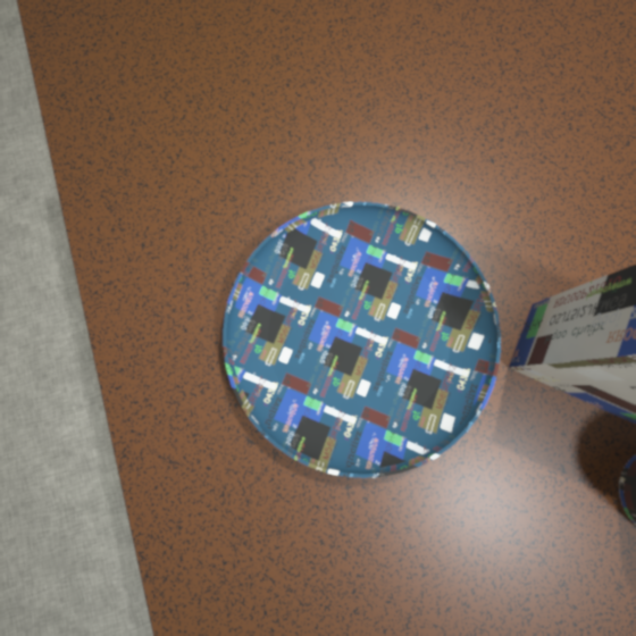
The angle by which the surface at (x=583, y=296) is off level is 90 degrees.
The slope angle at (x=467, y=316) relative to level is 27 degrees.
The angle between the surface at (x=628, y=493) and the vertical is 0 degrees.
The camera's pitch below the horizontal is 81 degrees.
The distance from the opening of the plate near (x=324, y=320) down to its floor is 2.3 centimeters.
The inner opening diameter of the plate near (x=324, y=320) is 23.0 centimeters.
